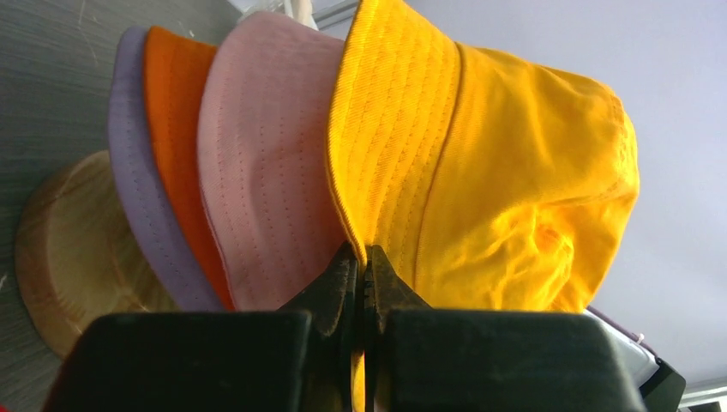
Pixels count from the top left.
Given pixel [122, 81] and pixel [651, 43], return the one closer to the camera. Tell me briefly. Depth-wise, of pixel [122, 81] and pixel [651, 43], the nearer is pixel [122, 81].
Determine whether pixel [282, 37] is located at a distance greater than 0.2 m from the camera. No.
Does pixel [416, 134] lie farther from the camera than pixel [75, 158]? No.
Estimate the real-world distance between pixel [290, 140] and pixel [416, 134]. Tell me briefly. The direct distance between pixel [290, 140] and pixel [416, 134] works out to 0.052 m.
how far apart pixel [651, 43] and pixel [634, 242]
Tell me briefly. Straight-line distance, pixel [651, 43] to pixel [634, 242]: 0.407 m.
